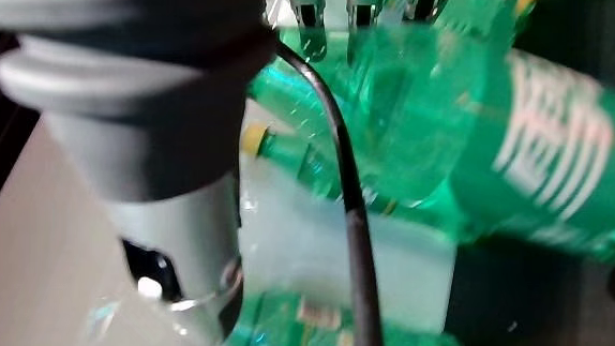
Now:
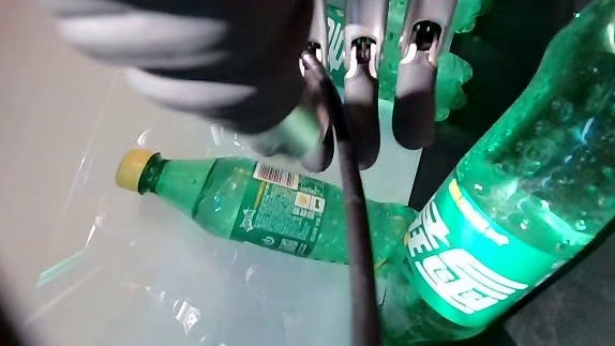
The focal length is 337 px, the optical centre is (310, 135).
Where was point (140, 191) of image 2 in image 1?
hidden
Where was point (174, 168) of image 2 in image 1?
hidden
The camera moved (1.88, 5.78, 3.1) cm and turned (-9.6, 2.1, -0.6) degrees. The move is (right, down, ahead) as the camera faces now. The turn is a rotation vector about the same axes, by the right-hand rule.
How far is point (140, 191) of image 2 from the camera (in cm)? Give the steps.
In image 1: hidden, so can't triangulate
Depth ≈ 22.2 cm
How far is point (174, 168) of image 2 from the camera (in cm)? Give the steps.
In image 1: hidden, so can't triangulate
Depth ≈ 21.9 cm
